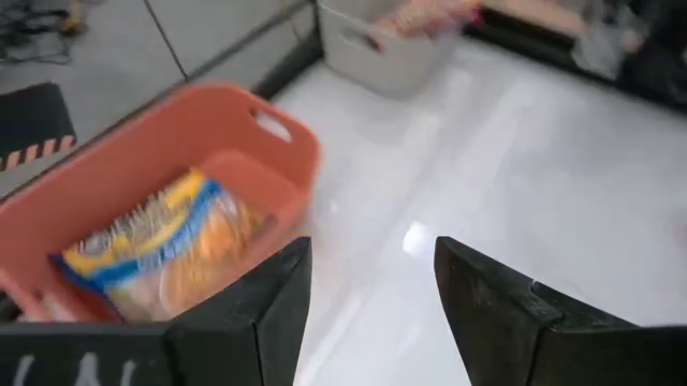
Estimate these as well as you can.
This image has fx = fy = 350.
### What's the horizontal offset of the orange bin seen at (204,139) from the tool tip in this view?
A: left by 14 centimeters B: right by 14 centimeters
A

